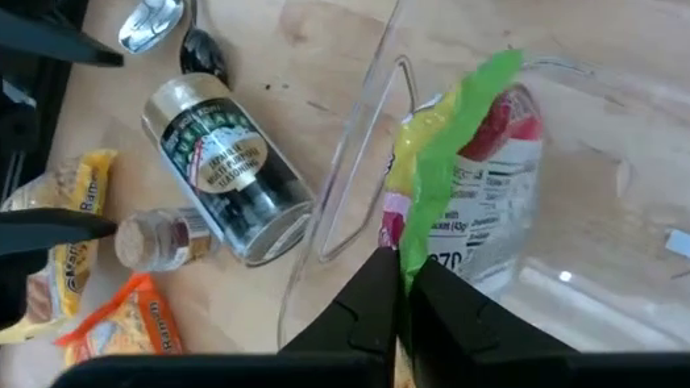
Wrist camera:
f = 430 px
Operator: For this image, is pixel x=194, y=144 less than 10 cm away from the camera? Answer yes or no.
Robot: No.
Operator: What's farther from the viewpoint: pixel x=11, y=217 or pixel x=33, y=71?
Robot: Pixel x=33, y=71.
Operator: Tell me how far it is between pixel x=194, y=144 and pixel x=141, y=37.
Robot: About 12.7 cm.
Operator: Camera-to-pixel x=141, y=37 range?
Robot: About 30.4 cm.
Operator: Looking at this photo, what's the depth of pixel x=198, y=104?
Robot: About 24.4 cm.
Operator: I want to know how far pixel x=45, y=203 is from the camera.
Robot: About 32.0 cm.
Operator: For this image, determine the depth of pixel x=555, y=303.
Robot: About 20.5 cm.
